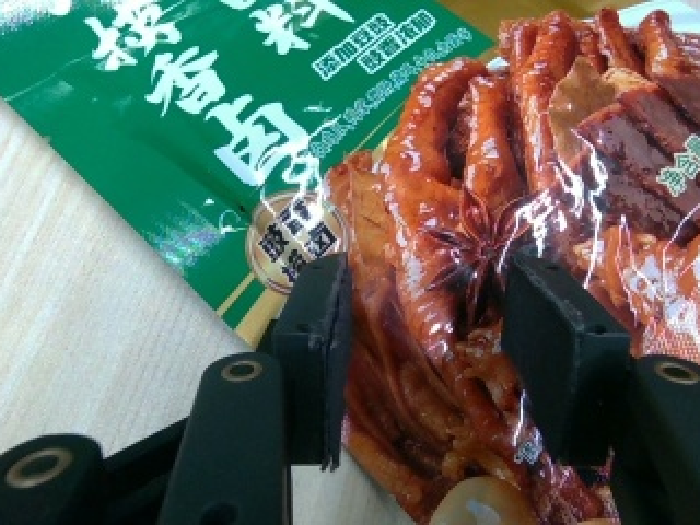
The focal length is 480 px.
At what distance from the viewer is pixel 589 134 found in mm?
118

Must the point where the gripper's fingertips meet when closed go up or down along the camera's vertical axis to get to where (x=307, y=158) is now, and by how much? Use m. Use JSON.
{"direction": "up", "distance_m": 0.033}

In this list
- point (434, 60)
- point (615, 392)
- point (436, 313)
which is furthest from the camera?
point (434, 60)

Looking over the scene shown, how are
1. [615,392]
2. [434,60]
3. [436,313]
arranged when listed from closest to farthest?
1. [615,392]
2. [436,313]
3. [434,60]

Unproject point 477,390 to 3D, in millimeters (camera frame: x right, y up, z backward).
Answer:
(28, -28, -101)

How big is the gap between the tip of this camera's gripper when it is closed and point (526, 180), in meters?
0.037

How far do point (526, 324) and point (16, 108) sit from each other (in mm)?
139

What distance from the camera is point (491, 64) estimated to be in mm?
125

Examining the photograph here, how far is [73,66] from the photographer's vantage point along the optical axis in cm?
13.5

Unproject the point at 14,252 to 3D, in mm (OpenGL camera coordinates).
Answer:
(-84, 2, -126)

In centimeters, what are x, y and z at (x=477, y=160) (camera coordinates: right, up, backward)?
(3.2, 2.5, -11.6)

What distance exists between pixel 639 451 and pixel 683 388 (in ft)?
0.035

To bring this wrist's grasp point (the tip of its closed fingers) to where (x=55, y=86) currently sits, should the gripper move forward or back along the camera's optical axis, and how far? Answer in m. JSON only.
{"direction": "forward", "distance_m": 0.021}

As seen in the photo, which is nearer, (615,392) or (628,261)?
(615,392)

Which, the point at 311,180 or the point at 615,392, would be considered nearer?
the point at 615,392

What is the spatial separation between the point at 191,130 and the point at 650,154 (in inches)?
4.66

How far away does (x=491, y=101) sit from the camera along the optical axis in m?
0.120

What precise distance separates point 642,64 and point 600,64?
13 mm

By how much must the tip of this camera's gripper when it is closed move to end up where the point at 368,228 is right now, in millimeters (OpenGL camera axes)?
(-14, 16, 0)

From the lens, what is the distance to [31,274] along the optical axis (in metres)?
0.124

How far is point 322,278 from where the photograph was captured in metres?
0.086

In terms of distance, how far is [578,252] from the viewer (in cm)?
11.0

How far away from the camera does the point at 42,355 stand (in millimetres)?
117

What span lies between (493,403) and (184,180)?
0.090m

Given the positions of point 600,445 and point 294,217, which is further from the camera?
point 294,217

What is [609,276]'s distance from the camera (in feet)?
0.356

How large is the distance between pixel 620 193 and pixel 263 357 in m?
0.097
